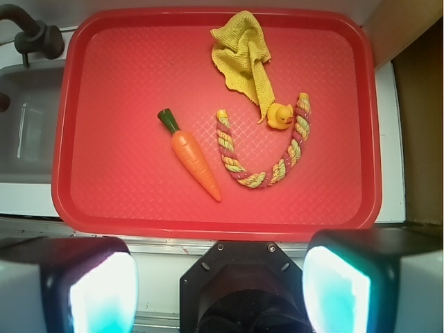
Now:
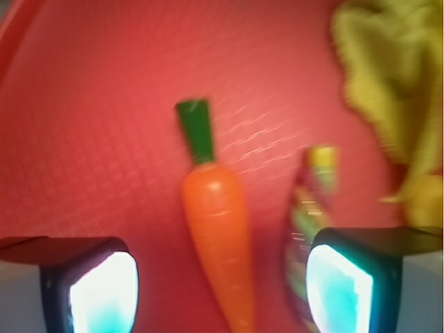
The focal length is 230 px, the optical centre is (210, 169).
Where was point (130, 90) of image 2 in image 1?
[137, 116]
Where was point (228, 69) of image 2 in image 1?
[175, 93]
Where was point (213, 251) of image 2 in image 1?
[189, 160]
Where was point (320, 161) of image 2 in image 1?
[221, 115]
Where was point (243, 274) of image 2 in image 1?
[203, 165]
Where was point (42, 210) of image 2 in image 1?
[116, 178]
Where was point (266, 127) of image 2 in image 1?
[198, 111]
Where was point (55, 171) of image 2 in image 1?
[117, 160]
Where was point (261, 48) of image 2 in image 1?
[185, 80]
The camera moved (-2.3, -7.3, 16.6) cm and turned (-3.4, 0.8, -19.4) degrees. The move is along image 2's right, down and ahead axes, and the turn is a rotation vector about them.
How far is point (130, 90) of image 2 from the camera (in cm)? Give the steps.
Same point in image 1: (137, 116)
Lens distortion: small
Corrected for the turn = (137, 116) rotated by (3.4, -0.8, 19.4) degrees = (157, 79)
Parallax in x = 157 - 130 = 27 px
Pixels from centre = 157 - 210 = -53 px
Depth = (focal length · move right - pixels from centre · move ahead) / parallax = (230 · (-2.3) - (-53) · 16.6) / 27 = (-529 - (-879.8)) / 27 = 350.8 / 27 = 13.0 cm
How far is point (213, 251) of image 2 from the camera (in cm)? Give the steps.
Same point in image 1: (189, 160)
Lens distortion: small
Corrected for the turn = (189, 160) rotated by (3.4, -0.8, 19.4) degrees = (192, 139)
Parallax in y = 139 - 251 = -112 px
Pixels from centre = 139 - 169 = -30 px
Depth = (focal length · move down - pixels from centre · move ahead) / parallax = (230 · (-7.3) - (-30) · 16.6) / (-112) = (-1679 - (-498)) / (-112) = -1181 / (-112) = 10.5 cm
